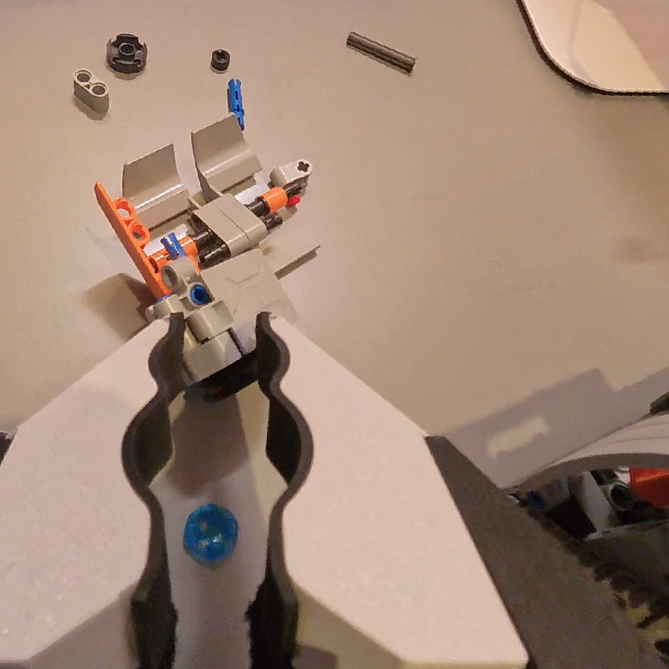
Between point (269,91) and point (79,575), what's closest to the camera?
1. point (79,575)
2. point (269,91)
1.
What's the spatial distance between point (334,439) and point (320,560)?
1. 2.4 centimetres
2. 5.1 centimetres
1.
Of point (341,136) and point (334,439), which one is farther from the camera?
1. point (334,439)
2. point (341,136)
2.
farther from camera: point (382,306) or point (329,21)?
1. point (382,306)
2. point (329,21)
2.
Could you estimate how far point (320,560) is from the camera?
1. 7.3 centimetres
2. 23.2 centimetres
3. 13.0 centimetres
1.
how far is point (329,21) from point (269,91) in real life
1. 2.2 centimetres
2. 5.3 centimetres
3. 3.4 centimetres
2.
